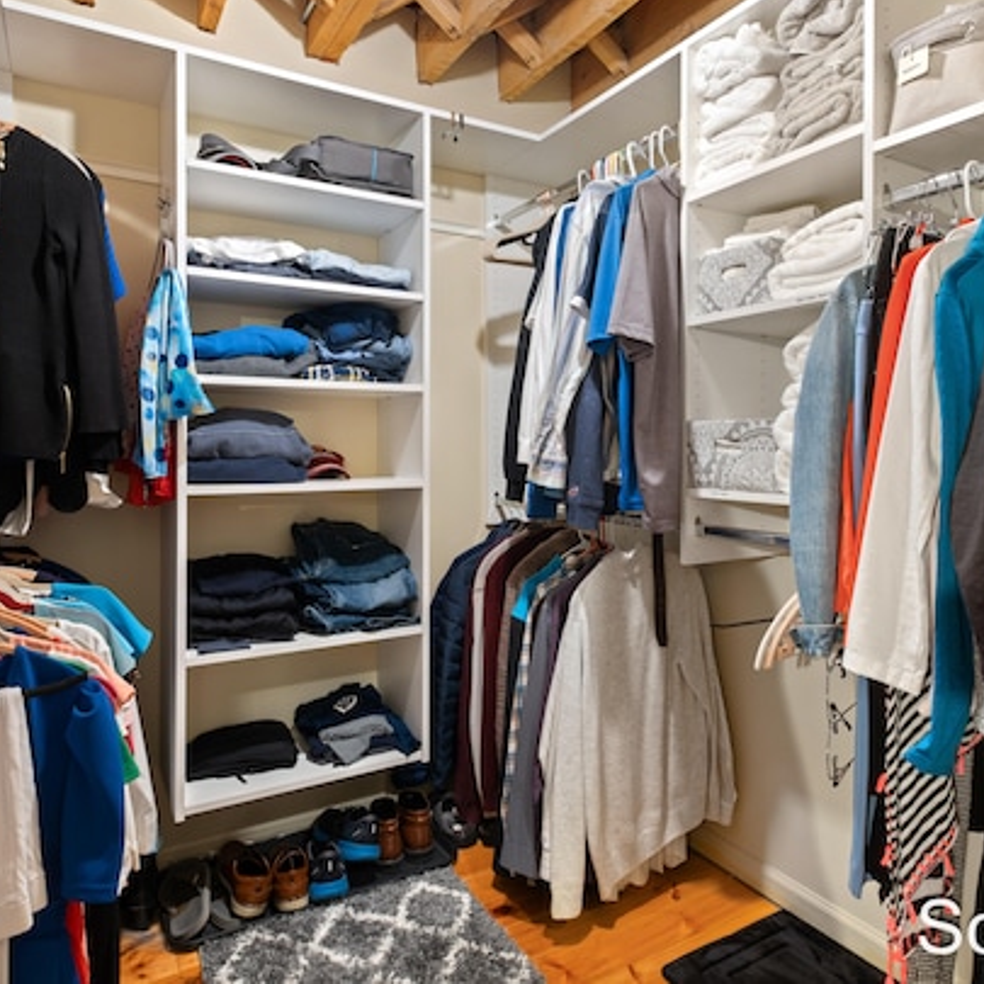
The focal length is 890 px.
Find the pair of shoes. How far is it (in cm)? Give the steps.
Position in the image: (185, 905)
Edge pixels: (181, 951), (190, 858)
Size in the image = √((190 - 181)² + (951 - 858)²) = 93 px
True size ≈ 21.0 cm
Distance from the camera = focal length × true size / size in the image = 890 × 21.0 / 93 = 201.0 cm
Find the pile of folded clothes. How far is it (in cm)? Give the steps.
Position in the image: (292, 261)
Edge pixels: (188, 246), (411, 278)
Size in the image = √((411 - 188)² + (278 - 246)²) = 225 px
True size ≈ 54.1 cm
Distance from the camera = focal length × true size / size in the image = 890 × 54.1 / 225 = 214.0 cm
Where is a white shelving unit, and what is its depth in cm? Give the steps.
Position in the image: (312, 404)
Edge pixels: (232, 61), (326, 783)
Size in the image = √((326 - 232)² + (783 - 61)²) = 728 px
True size ≈ 187.8 cm
Distance from the camera = focal length × true size / size in the image = 890 × 187.8 / 728 = 229.6 cm
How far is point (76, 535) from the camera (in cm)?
214.1
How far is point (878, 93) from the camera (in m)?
1.545
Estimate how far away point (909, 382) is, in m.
1.330
